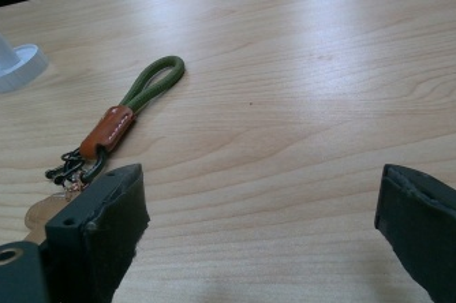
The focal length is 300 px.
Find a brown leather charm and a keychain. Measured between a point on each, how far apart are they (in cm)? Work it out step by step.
Brown leather charm: at (114, 124), depth: about 18.4 cm
Keychain: at (74, 175), depth: about 16.8 cm
Difference in the image plane: about 3.5 cm
Depth difference = 18.4 - 16.8 = 1.6 cm
Distance = sqrt(difference in the image plane^2 + depth difference^2) = sqrt(3.5^2 + 1.6^2) = 3.8 cm
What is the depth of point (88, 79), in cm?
25.4
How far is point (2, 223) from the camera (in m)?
0.168
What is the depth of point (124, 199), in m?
0.080
